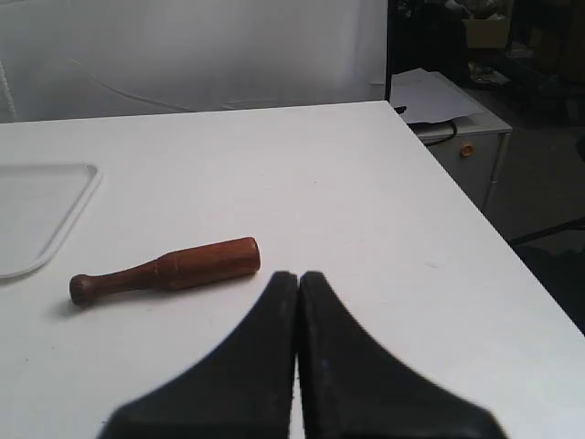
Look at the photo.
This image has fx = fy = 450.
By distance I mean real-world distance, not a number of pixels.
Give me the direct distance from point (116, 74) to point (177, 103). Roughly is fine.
11 cm.
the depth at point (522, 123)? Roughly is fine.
271 cm.
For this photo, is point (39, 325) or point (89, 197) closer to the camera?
Point (39, 325).
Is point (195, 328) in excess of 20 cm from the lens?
Yes.
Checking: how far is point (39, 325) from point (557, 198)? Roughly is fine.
215 cm.
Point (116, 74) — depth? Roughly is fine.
74 cm.
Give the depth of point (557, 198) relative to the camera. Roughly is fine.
200 cm.
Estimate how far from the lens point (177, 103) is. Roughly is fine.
78 cm.
